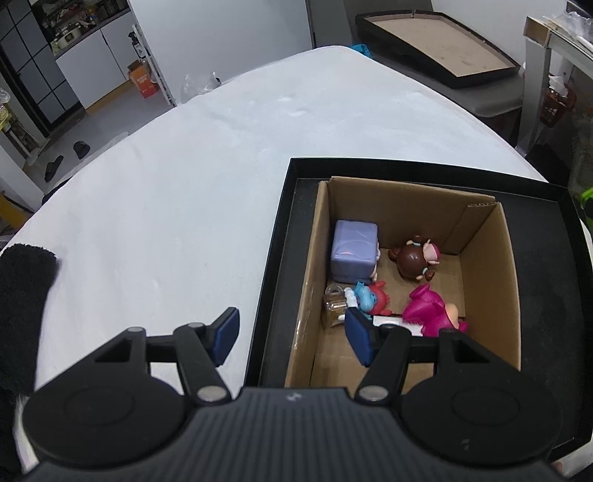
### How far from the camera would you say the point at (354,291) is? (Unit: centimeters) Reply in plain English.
The distance from the camera to the point at (354,291) is 22.4 centimeters.

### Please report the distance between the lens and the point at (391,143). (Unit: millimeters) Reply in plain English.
The distance between the lens and the point at (391,143) is 349 millimeters.

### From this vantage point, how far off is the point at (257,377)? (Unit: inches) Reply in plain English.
From where the picture was taken, the point at (257,377) is about 8.8 inches away.

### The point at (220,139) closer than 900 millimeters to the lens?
yes

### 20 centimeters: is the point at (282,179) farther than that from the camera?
yes

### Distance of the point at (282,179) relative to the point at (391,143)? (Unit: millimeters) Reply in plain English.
In the real scene, the point at (391,143) and the point at (282,179) are separated by 162 millimeters, point to point.

